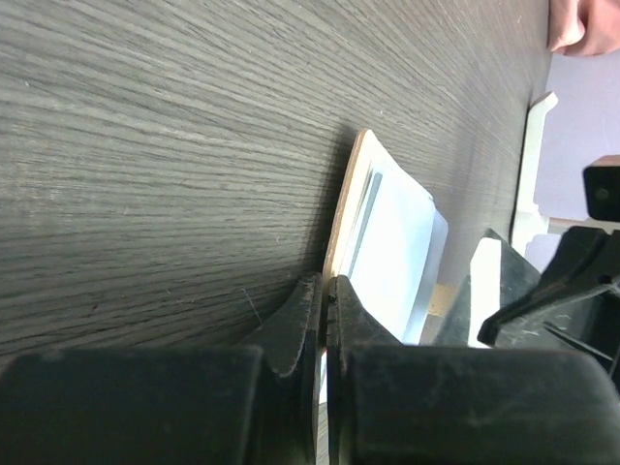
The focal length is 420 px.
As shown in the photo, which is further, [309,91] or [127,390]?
[309,91]

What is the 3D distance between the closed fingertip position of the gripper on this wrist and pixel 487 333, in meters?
0.111

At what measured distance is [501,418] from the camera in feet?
0.100

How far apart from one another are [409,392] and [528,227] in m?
0.628

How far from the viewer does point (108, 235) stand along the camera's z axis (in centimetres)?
8.5

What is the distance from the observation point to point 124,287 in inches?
3.55

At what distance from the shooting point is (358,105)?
16.0 centimetres

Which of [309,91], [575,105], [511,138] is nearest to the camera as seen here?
[309,91]

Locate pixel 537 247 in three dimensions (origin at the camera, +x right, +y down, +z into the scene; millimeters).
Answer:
(376, 25, 672)

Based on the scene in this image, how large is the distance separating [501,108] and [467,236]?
0.130 metres

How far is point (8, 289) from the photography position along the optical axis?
0.235ft

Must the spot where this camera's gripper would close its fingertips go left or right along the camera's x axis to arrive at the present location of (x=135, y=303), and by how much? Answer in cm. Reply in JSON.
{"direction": "left", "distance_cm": 4.2}

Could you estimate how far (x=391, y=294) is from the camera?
19.9cm

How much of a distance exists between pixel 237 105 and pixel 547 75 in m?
0.706

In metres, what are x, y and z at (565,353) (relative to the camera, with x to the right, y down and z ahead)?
(0.022, 0.010, 0.034)

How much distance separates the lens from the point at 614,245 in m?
0.238

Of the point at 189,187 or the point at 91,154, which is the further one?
the point at 189,187

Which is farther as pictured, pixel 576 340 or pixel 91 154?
pixel 576 340

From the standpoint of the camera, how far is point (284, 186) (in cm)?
13.0

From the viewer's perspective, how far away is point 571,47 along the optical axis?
2.064ft

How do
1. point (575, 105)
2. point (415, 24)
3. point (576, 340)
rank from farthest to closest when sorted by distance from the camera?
point (575, 105), point (576, 340), point (415, 24)

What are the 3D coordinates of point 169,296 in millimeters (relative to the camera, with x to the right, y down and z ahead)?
(-33, 15, 100)

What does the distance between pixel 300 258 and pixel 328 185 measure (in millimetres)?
29

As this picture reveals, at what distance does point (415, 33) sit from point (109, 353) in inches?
7.77

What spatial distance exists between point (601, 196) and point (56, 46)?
1.041ft

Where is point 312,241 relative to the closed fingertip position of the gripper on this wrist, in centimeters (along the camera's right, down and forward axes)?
(-0.3, -1.6, 0.1)

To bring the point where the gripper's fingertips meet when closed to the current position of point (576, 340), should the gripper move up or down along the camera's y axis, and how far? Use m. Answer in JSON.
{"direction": "down", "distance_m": 0.042}
